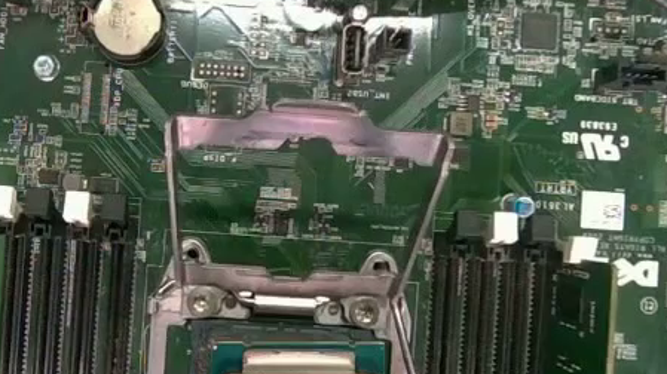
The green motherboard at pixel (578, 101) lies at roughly 0.178 meters from the camera.
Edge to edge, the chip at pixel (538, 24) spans 0.011 meters.
